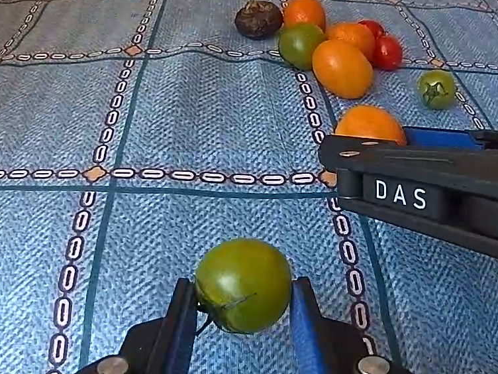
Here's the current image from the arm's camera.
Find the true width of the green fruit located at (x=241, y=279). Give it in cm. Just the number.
2.7
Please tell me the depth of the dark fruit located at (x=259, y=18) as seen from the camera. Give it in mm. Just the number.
308
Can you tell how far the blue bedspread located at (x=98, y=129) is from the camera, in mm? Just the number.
237
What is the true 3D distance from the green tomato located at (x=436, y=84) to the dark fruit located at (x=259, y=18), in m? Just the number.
0.146
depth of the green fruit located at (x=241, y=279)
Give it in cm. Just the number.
11.1
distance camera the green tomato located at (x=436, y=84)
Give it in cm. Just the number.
25.3
